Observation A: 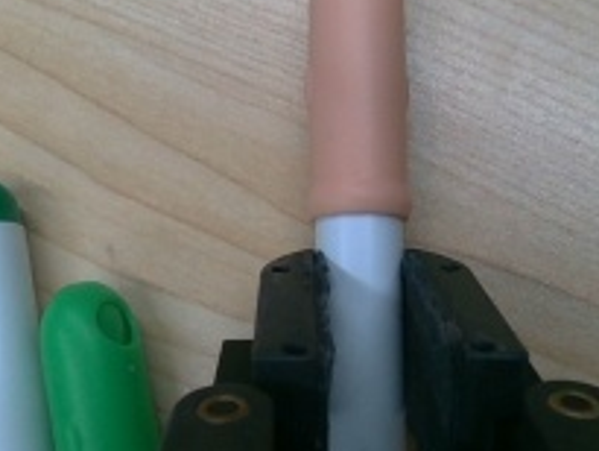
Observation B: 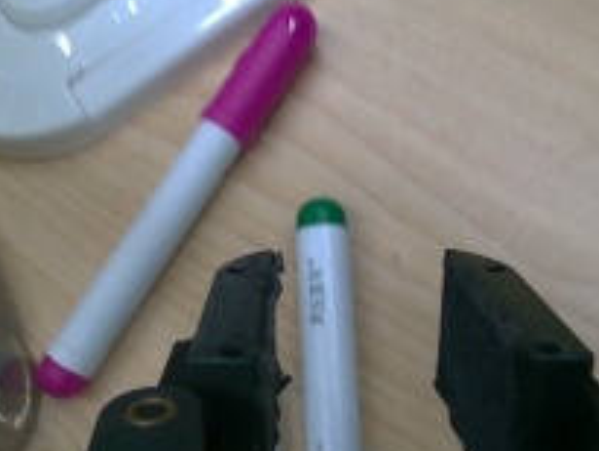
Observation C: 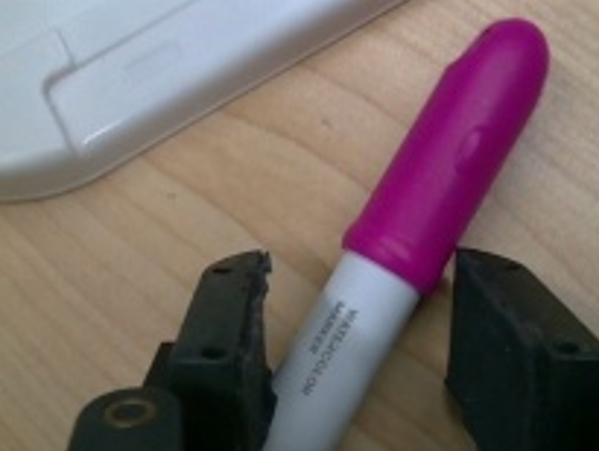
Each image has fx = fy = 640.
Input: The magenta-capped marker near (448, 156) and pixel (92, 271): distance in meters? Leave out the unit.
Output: 0.072
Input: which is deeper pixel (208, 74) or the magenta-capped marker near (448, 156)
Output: pixel (208, 74)
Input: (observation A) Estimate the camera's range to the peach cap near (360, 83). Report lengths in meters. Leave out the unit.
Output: 0.087
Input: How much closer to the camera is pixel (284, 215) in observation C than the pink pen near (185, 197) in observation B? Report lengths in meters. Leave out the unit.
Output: 0.068
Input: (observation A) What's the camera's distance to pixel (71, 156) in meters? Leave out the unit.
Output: 0.123
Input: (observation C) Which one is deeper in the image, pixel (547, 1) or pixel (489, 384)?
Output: pixel (547, 1)
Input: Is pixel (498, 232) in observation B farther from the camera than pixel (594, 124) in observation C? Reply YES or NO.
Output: YES
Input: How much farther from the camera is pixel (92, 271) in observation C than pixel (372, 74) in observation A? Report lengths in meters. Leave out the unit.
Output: 0.034
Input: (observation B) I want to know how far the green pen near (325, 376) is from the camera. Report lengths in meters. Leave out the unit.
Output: 0.165
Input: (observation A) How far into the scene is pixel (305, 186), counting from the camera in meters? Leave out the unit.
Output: 0.117
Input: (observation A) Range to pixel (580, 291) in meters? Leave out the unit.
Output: 0.109
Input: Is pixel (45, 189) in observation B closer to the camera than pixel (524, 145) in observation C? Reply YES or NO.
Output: NO
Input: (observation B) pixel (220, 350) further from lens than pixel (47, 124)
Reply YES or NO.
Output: NO
